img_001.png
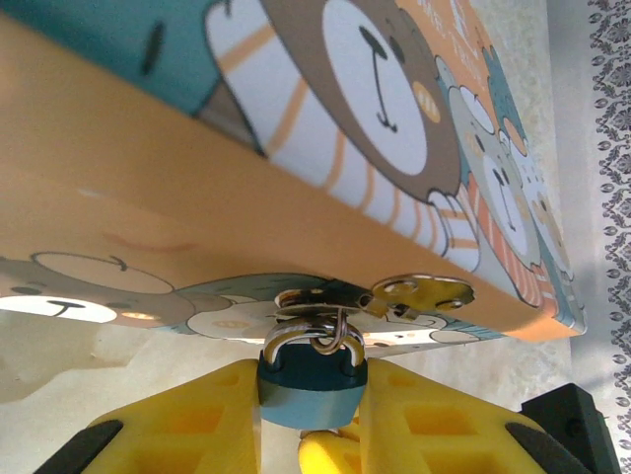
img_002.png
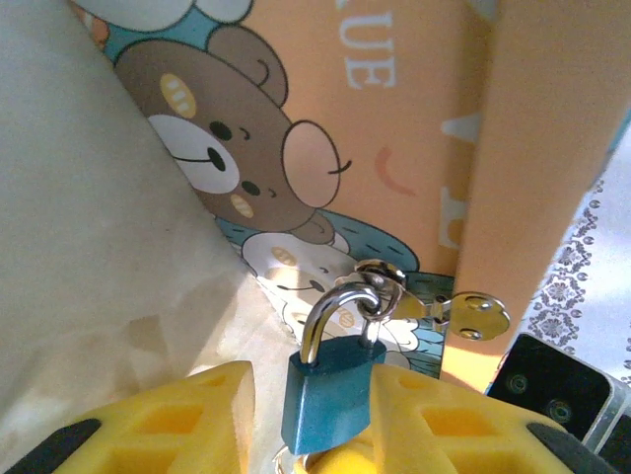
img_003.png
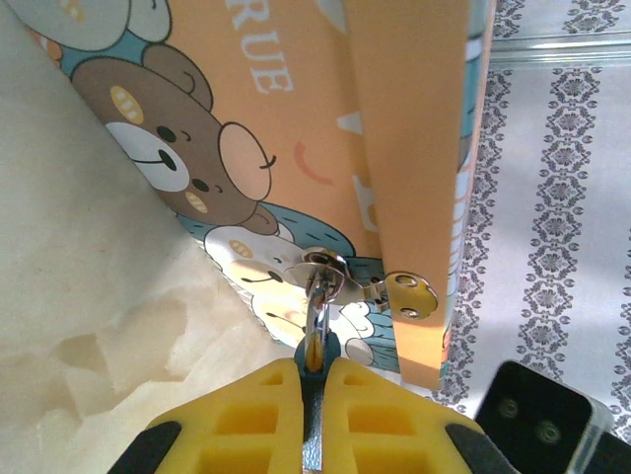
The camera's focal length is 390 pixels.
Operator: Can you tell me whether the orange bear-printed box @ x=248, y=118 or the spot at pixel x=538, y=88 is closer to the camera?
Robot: orange bear-printed box @ x=248, y=118
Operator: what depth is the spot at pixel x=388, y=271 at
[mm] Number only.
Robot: 86
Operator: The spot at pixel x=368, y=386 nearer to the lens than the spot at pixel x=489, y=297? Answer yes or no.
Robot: yes
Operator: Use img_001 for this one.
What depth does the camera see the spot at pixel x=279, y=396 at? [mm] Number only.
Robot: 84
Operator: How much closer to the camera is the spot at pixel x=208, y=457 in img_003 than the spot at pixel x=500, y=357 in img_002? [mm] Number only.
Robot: 36
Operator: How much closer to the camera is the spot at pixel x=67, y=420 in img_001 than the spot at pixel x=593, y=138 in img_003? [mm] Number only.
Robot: 524
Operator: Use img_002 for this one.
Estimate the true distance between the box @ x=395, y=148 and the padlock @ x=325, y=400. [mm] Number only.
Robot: 61
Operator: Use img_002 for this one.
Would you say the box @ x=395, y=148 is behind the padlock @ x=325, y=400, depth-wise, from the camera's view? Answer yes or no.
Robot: no
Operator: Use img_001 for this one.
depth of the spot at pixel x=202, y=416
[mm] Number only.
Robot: 71
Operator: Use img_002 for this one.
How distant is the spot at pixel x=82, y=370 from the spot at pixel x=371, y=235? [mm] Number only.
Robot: 59
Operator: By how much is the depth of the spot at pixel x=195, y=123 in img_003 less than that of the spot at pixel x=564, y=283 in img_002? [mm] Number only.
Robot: 554
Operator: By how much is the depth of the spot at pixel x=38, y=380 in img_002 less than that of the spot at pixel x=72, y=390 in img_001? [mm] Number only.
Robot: 48
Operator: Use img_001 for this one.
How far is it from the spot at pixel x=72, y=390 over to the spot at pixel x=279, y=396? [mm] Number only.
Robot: 67
